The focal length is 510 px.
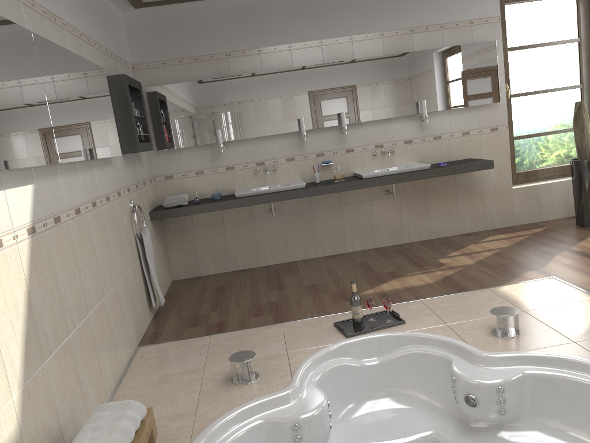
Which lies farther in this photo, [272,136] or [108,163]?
[272,136]

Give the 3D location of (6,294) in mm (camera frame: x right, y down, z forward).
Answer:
(-1069, 270, 1891)

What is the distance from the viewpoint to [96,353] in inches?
107

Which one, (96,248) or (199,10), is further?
(199,10)

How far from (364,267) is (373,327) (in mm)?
1435

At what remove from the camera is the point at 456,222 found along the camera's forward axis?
5.36 meters

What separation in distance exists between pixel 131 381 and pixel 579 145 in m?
4.46

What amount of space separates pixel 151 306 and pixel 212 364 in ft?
4.17

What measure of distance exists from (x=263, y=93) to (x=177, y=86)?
804 millimetres

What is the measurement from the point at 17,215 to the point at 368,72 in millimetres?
3700

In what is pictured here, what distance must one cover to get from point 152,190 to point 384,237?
2.38 meters

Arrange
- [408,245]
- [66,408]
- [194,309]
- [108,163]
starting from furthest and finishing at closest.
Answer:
[408,245] > [194,309] > [108,163] > [66,408]

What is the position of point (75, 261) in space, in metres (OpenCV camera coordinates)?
(-1.13, 0.21, 2.63)

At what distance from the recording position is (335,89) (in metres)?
4.95

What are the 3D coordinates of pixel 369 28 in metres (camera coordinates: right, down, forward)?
(0.73, -1.88, 4.98)

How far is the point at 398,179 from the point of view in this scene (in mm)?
4723

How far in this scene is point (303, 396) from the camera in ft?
8.66

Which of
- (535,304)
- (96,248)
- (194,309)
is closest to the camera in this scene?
(96,248)

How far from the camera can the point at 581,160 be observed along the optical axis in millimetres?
4930

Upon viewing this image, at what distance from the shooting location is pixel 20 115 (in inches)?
81.0

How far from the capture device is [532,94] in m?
5.40

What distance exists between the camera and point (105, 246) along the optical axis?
124 inches

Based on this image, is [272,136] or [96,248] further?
[272,136]
